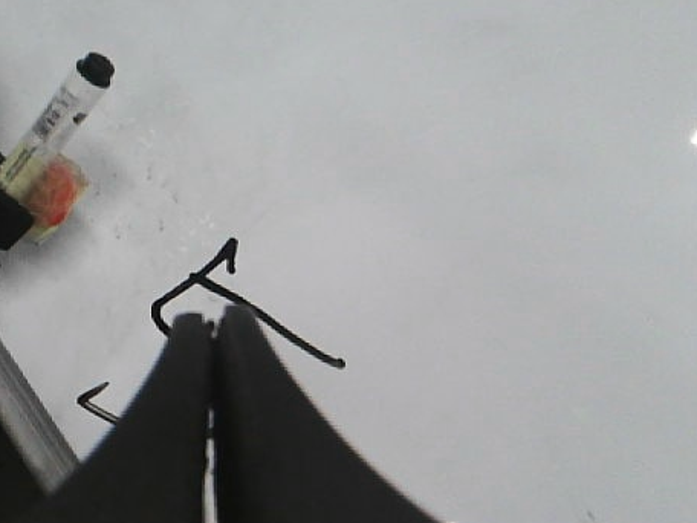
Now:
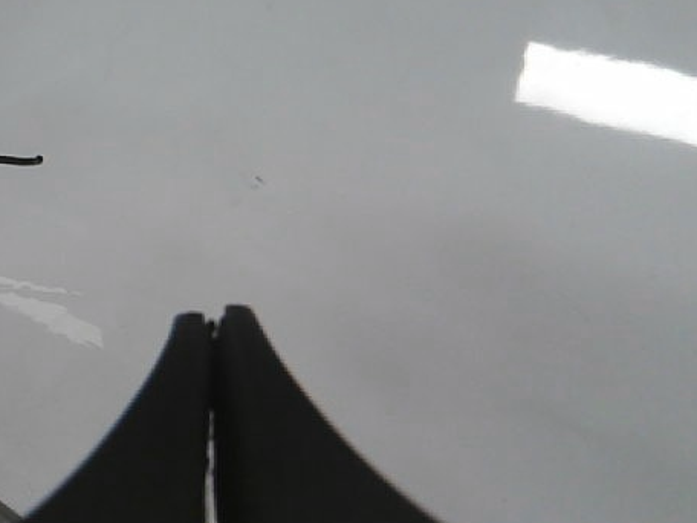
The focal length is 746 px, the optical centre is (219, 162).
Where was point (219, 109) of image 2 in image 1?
[559, 412]
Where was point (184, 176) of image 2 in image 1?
[499, 468]
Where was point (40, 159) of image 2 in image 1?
[342, 364]
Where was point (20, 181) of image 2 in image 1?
[314, 377]
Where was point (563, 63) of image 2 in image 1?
out of view
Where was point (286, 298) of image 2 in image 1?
out of view
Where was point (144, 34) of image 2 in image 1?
[490, 278]
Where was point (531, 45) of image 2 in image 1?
out of view
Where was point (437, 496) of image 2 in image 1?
out of view
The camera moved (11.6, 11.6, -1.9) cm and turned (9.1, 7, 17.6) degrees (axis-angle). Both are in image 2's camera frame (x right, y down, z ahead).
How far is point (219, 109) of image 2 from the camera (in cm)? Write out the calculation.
Same point in image 1: (559, 412)
Lens distortion: small
Corrected for the turn = (559, 412) rotated by (-9.1, -7, -17.6) degrees = (547, 428)
Disparity in x = 547 - 219 = 328 px
Pixels from centre = 547 - 219 = 328 px
Depth = (focal length × move right - pixels from centre × move ahead) / disparity = (746 × 11.6 - 328 × (-1.9)) / 328 = (8653.6 - (-623.2)) / 328 = 9276.8 / 328 = 28.3 cm
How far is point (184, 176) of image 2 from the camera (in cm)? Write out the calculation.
Same point in image 1: (499, 468)
Lens distortion: small
Corrected for the turn = (499, 468) rotated by (-9.1, -7, -17.6) degrees = (514, 506)
Disparity in x = 514 - 184 = 330 px
Pixels from centre = 514 - 219 = 295 px
Depth = (focal length × move right - pixels from centre × move ahead) / disparity = (746 × 11.6 - 295 × (-1.9)) / 330 = (8653.6 - (-560.5)) / 330 = 9214.1 / 330 = 27.9 cm
